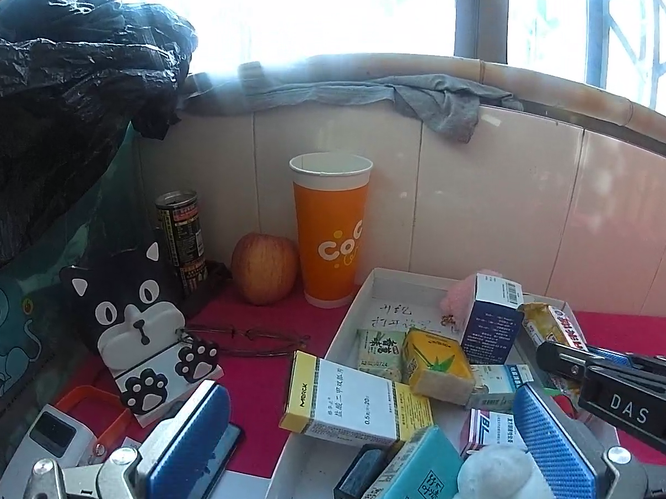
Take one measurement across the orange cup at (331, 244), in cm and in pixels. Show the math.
Physical size ≈ 18.2 cm
Opposite edges: (331, 152), (331, 307)
Size in pixels = 307 - 152 = 155 px
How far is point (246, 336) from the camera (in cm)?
34.3
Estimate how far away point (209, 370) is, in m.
0.284
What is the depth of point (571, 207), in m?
0.368
